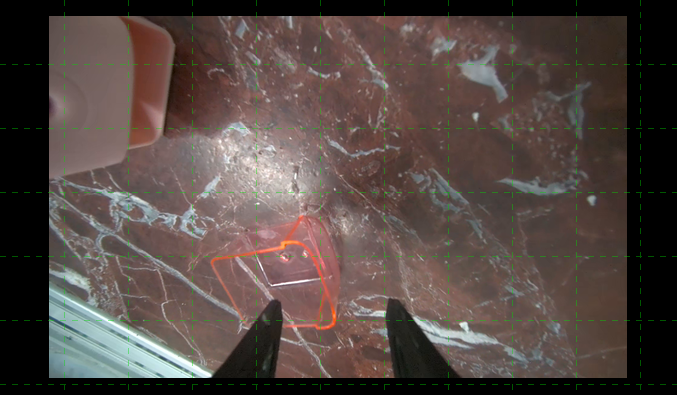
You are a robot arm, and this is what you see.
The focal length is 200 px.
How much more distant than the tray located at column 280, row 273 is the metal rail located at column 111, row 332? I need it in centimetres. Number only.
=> 5.2
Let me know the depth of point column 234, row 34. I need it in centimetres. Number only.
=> 9.7
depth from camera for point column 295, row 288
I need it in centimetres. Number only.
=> 15.0
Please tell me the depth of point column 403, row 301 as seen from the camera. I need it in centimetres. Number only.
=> 14.2
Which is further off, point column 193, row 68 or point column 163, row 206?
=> point column 163, row 206
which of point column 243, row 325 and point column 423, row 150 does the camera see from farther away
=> point column 243, row 325
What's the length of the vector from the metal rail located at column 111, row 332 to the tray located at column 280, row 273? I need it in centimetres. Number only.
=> 19.9
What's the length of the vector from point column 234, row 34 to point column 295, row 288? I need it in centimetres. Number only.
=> 14.8
